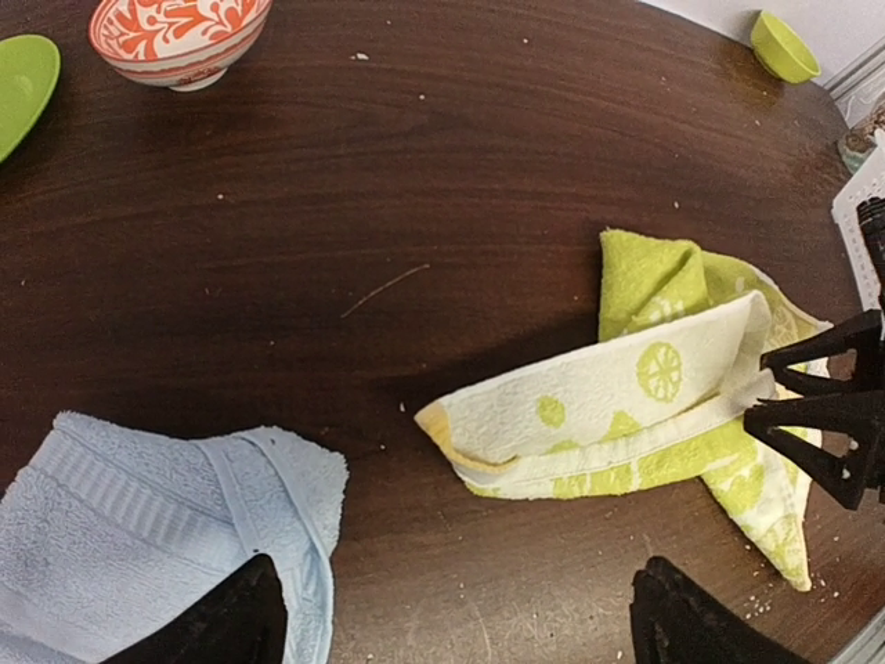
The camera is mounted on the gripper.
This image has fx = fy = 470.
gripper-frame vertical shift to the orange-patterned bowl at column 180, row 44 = Up by 6.9 inches
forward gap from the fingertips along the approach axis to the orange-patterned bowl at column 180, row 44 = 8.9 inches
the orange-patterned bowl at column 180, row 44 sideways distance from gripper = Left by 7.3 inches
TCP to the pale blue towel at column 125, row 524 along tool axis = 1.3 inches
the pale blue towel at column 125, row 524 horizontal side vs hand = Left
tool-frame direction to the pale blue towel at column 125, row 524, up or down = Down
